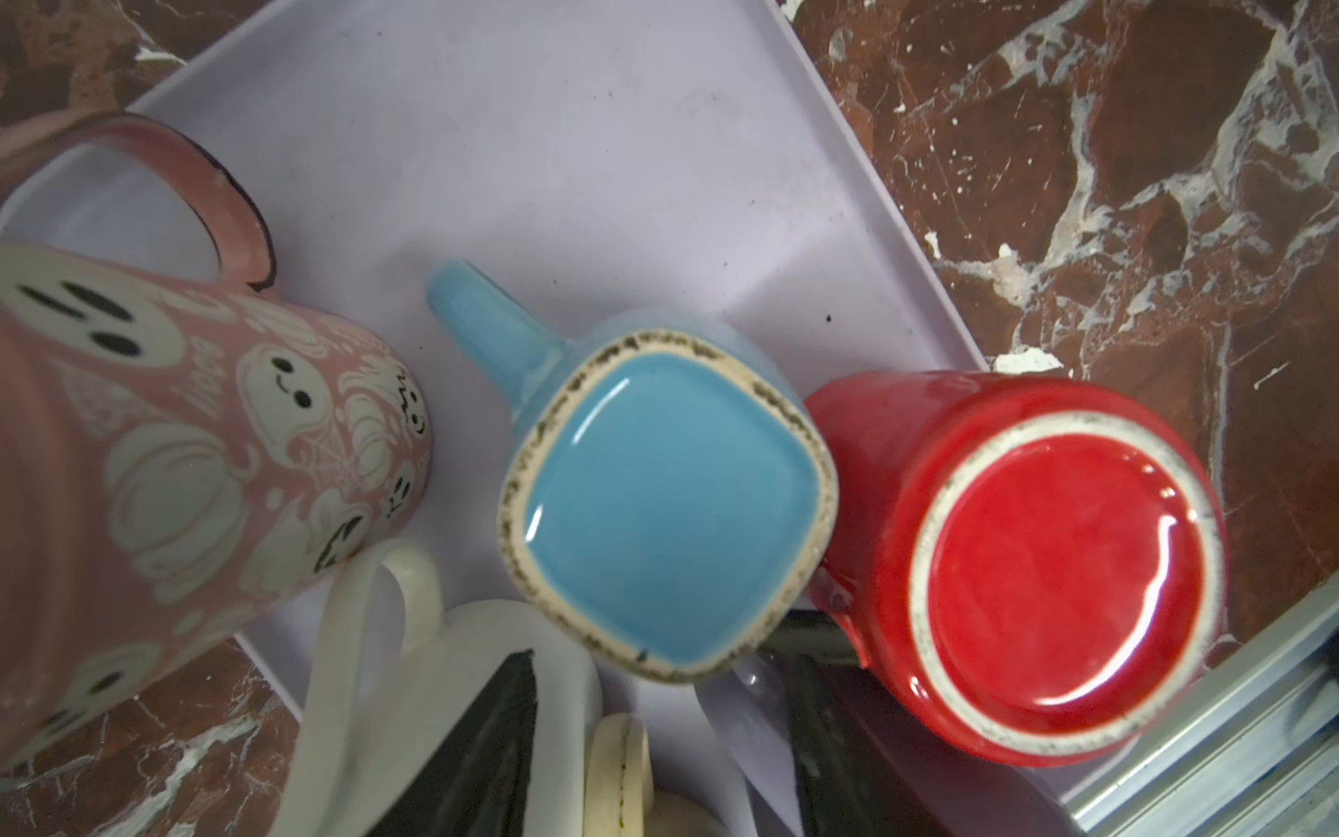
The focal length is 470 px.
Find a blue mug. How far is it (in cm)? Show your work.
Pixel: (667, 510)
Edge pixels: (502, 490), (801, 404)
Apparent size = √((801 − 502)² + (490 − 404)²) = 311 px
Actual size ≈ 4.9 cm
Depth = focal length × actual size ÷ apparent size = 470 × 4.9 ÷ 311 = 7.4 cm
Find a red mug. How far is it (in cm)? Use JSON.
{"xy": [1020, 577], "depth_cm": 10.2}
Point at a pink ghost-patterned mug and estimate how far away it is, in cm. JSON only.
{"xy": [216, 437], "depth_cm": 8.6}
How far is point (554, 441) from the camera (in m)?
0.074
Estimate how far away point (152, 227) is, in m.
0.164
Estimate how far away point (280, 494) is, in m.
0.100
